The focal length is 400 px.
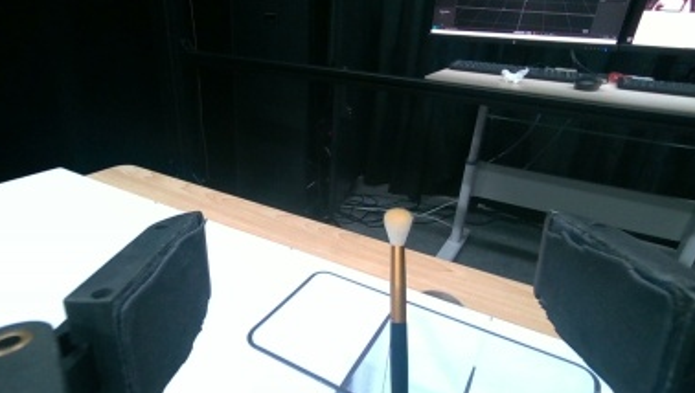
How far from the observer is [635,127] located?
0.877 metres

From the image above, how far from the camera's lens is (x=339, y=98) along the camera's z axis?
149.2cm

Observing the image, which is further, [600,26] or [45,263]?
[600,26]

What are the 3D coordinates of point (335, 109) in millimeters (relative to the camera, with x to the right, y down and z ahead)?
(-46, -326, 1506)

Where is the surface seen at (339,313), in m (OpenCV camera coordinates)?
(-0.004, 0.061, 0.207)

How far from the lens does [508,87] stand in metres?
1.060

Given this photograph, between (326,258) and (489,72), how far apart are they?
110.2cm

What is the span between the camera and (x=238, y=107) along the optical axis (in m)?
1.464

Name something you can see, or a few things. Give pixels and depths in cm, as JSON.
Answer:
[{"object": "makeup brush", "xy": [396, 289], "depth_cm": 18.5}]

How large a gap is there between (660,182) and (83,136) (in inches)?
83.88

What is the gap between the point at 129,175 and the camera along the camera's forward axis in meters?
0.600

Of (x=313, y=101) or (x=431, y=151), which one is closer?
(x=313, y=101)

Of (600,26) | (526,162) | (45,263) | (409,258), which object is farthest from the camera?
(526,162)

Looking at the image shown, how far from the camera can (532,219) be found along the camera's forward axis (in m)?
2.005

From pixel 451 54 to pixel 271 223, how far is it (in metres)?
1.540

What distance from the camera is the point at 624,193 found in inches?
59.20

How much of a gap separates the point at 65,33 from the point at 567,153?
1868 millimetres

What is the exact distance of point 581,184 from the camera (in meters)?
1.556
